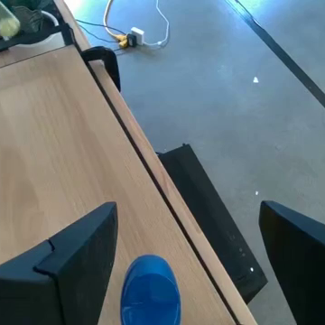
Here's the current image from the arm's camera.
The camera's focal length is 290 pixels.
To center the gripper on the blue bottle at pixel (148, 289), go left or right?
left
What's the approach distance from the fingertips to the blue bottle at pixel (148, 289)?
5.4 cm
